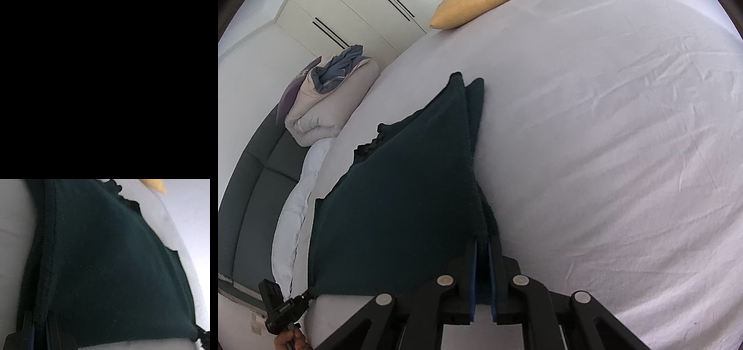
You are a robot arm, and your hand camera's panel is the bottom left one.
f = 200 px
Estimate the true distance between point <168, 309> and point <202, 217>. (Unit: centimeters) Approx. 194.1 cm
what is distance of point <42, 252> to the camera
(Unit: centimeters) Approx. 15.1 cm
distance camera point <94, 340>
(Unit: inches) Approx. 6.6 in
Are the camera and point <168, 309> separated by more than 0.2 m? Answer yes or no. Yes
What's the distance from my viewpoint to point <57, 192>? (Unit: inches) Approx. 7.8 in
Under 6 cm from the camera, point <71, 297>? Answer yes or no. No
